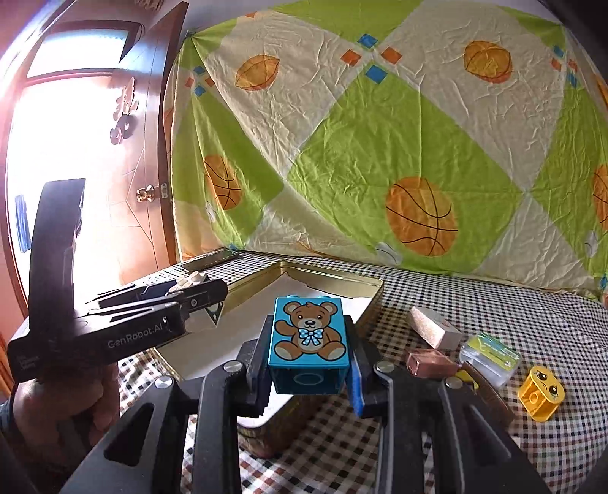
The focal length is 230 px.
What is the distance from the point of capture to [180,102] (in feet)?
1.808

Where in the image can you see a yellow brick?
(542, 391)

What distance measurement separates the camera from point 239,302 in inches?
13.88

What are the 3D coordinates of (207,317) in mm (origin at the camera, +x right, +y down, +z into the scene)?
(-80, 45, 172)

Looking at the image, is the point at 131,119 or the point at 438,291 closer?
the point at 438,291

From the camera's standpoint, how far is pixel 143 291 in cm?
16.5

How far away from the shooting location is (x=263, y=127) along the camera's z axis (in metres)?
0.490

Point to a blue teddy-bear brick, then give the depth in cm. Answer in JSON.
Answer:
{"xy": [309, 340], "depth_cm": 9.0}

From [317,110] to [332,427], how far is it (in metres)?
0.537

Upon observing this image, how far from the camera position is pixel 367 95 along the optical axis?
37.6 cm

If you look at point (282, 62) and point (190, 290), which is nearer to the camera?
point (190, 290)

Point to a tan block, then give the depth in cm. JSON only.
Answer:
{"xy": [433, 327], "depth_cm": 24.3}

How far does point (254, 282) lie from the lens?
37.9cm

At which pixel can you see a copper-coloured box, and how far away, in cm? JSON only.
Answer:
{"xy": [429, 361], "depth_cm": 17.5}

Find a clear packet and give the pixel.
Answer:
(490, 355)

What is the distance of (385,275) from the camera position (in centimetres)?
46.8

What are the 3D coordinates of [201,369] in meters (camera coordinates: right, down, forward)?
(-0.116, 0.119, 0.219)

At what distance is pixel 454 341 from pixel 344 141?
0.408 metres

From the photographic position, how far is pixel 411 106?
0.349m

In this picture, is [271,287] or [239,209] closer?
[271,287]

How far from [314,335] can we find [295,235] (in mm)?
493

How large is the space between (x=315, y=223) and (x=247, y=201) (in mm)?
194
